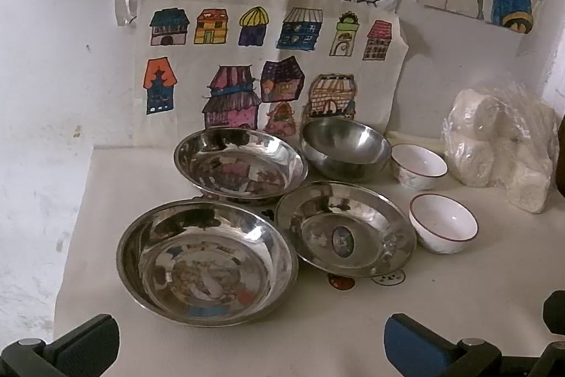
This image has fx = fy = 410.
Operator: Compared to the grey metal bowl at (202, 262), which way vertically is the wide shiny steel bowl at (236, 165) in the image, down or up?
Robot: up
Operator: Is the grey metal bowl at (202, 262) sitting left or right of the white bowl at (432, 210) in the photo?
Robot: left
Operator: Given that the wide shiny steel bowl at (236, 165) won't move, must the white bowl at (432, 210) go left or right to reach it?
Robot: left
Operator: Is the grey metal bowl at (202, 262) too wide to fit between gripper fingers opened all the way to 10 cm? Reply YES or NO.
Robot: YES
